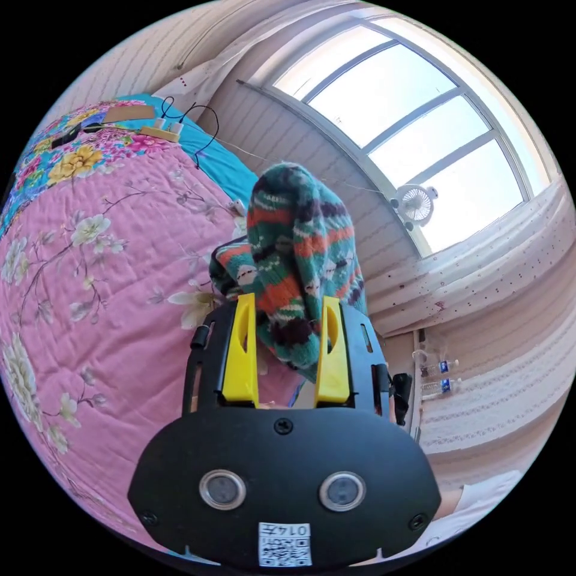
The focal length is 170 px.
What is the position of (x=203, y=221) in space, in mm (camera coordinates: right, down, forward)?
(-220, -184, 376)

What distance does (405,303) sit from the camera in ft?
3.322

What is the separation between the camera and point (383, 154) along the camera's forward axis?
2.667 feet

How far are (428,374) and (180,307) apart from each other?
1232 mm

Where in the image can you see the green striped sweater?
(293, 240)

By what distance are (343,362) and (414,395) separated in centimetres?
106.0

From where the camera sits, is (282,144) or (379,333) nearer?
(282,144)

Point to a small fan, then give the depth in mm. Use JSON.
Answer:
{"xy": [414, 204], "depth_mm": 794}

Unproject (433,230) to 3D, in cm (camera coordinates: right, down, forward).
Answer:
(99.7, -43.8, 86.6)

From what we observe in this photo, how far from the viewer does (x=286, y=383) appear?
344 mm

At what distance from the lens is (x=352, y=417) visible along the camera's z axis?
0.154 ft

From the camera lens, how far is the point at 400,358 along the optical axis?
1005mm

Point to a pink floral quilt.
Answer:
(89, 288)

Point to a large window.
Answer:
(389, 108)

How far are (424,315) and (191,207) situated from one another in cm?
136.9

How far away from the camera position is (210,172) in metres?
0.457

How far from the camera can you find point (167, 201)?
32.2 centimetres

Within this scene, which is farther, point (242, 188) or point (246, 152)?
point (246, 152)

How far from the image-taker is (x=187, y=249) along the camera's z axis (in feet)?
1.067

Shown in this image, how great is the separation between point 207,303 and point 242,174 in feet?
1.792

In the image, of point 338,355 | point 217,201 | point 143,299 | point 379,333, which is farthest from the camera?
point 379,333
